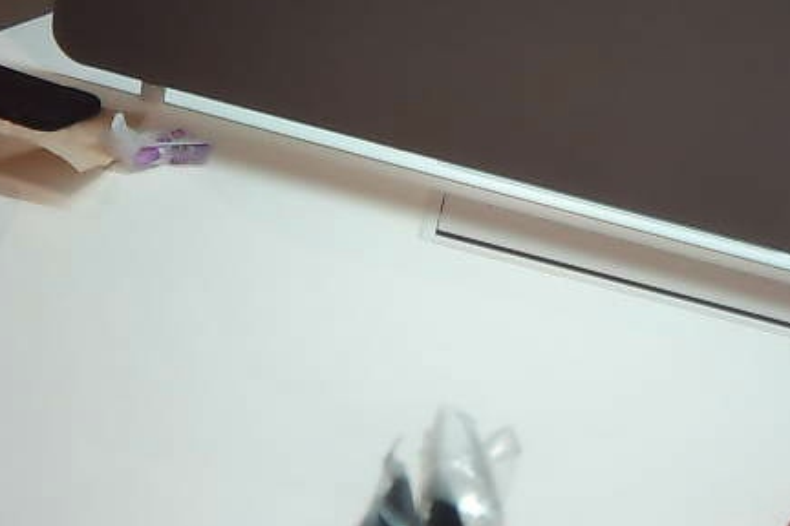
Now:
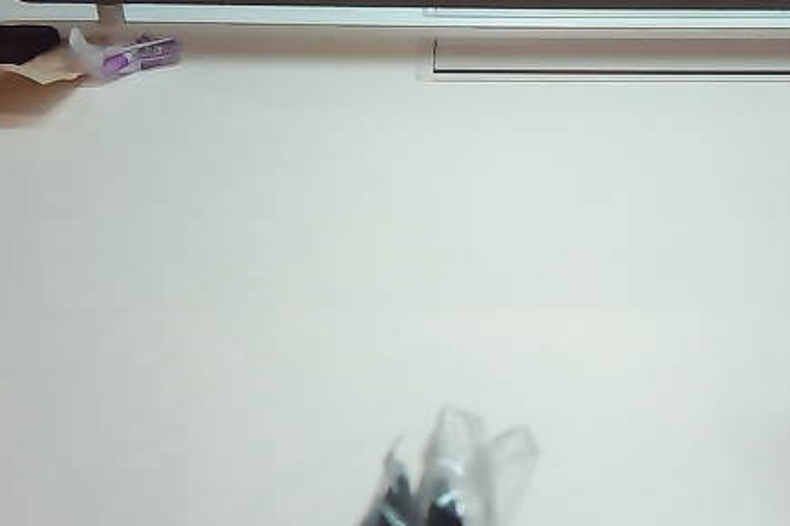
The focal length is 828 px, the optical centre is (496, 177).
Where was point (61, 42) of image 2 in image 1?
[100, 114]
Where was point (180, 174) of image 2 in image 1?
[185, 297]
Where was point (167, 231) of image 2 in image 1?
[162, 361]
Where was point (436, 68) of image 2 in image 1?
[439, 229]
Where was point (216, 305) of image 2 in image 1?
[193, 460]
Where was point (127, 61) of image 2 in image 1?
[159, 154]
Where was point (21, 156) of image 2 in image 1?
[42, 239]
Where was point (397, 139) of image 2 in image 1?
[390, 305]
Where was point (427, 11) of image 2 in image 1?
[442, 163]
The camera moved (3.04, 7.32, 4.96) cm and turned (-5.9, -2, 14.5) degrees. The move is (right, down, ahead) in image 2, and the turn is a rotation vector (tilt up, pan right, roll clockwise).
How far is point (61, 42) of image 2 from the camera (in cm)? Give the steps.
In image 1: (100, 114)
Lens distortion: small
With the camera's turn undone = (100, 114) rotated by (5.9, 2, -14.5) degrees = (118, 127)
Disparity in y = 127 - 42 = 85 px
Pixels from centre = 127 - 177 = -50 px
Depth = (focal length * move down - pixels from centre * move ahead) / disparity = (828 * 7.32 - (-50) * 4.96) / 85 = (6060.96 - (-248)) / 85 = 6308.96 / 85 = 74.2 cm
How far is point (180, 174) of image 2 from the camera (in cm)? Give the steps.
In image 1: (185, 297)
Lens distortion: small
With the camera's turn undone = (185, 297) rotated by (5.9, 2, -14.5) degrees = (250, 279)
Disparity in y = 279 - 174 = 105 px
Pixels from centre = 279 - 177 = 102 px
Depth = (focal length * move down - pixels from centre * move ahead) / disparity = (828 * 7.32 - 102 * 4.96) / 105 = (6060.96 - 505.92) / 105 = 5555.04 / 105 = 52.9 cm
